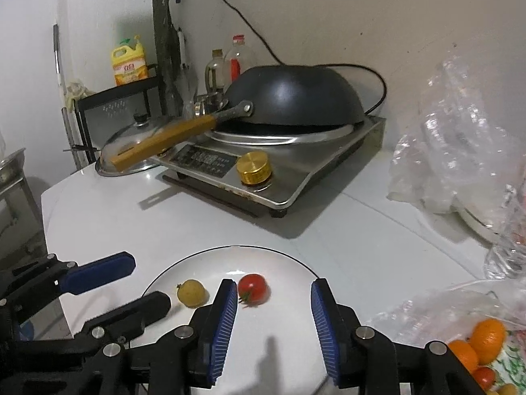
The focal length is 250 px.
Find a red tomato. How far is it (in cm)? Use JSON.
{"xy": [251, 288], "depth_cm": 21.5}
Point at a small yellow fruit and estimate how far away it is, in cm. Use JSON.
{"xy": [191, 291], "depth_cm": 21.1}
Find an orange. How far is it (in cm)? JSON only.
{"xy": [462, 350], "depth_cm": 13.5}
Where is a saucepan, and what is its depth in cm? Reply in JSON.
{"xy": [302, 97], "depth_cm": 37.8}
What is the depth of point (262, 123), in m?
0.386
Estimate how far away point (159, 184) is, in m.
0.444
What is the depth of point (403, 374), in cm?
6.2
